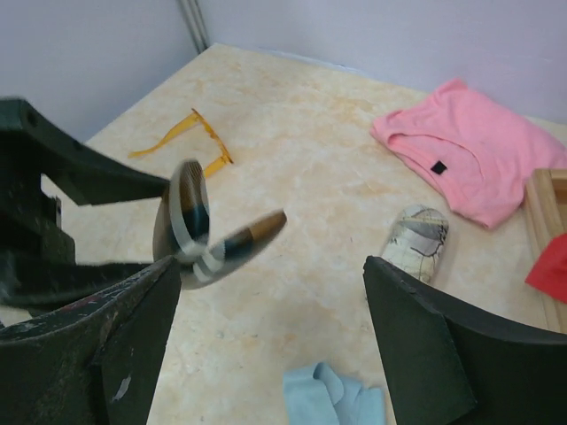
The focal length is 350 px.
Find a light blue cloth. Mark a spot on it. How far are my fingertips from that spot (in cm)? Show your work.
Where the fingertips would meet: at (274, 262), depth ≈ 14.9 cm
Light blue cloth: at (322, 397), depth ≈ 34.3 cm
Ahead = object depth - fingertip depth = 34.3 - 14.9 = 19.4 cm
Right of the fingertips ≈ 4.2 cm
Down from the fingertips ≈ 16.2 cm
Total distance = √(ahead² + right² + down²) = √(19.4² + 4.2² + 16.2²) = 25.6 cm
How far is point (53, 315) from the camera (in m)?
0.083
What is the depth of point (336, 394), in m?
0.349
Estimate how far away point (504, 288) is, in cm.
39.5
